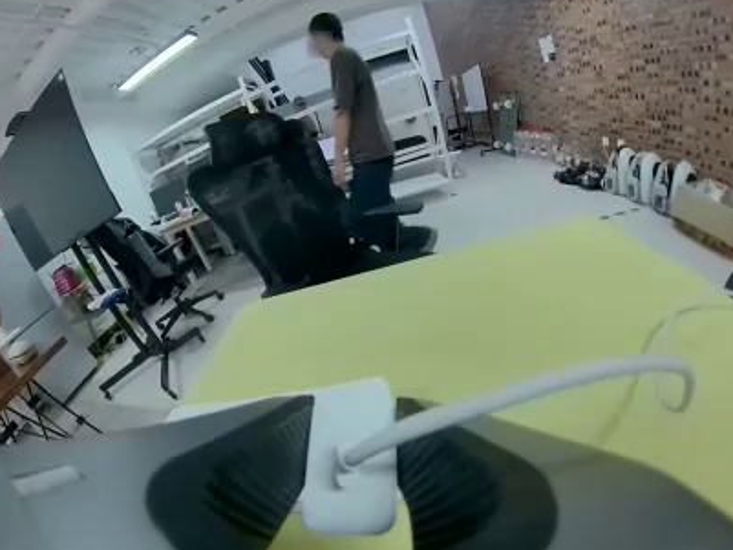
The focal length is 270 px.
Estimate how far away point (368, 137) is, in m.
1.257
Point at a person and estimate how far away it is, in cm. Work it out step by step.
Location: (355, 130)
Edge pixels: (334, 136), (387, 126)
Apparent size = sqrt((387 - 334)^2 + (136 - 126)^2) = 54 px
Real size: about 26.0 cm
Distance from the camera = focal length * real size / apparent size = 270 * 26.0 / 54 = 130.0 cm
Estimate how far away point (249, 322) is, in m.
0.396
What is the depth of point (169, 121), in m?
3.586
